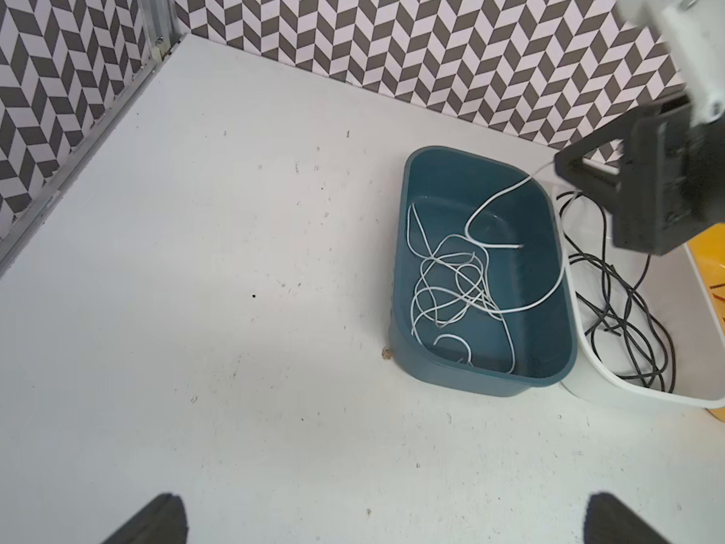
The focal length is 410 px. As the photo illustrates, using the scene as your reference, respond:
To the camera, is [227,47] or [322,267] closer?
[322,267]

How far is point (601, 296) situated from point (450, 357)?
0.218m

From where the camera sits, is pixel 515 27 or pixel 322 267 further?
pixel 515 27

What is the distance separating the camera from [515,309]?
43.0cm

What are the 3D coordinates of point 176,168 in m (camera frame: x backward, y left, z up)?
(-0.461, 0.207, 0.107)

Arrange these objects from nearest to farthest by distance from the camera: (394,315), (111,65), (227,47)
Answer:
(394,315), (111,65), (227,47)

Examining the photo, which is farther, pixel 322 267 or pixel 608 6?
pixel 608 6

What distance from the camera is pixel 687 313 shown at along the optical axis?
0.419 meters

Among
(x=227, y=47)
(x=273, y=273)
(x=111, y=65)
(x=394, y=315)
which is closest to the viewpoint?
(x=394, y=315)

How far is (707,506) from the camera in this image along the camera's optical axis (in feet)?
1.185

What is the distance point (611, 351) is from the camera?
42.9cm

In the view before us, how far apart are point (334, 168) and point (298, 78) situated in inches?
7.35

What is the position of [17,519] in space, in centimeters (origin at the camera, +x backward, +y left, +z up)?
(-26.3, 22.3, -14.9)

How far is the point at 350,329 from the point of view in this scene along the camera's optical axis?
0.388 meters

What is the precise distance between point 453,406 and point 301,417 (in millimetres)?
136

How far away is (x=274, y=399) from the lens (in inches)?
13.28

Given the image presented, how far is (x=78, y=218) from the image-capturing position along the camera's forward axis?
1.321ft

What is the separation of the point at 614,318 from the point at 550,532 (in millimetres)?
239

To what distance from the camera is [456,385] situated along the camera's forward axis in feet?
1.152

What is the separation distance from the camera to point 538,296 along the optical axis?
407 millimetres

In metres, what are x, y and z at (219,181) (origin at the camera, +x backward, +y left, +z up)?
(-0.461, 0.159, 0.093)

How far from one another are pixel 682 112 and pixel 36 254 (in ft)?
1.614

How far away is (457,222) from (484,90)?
9.62 inches
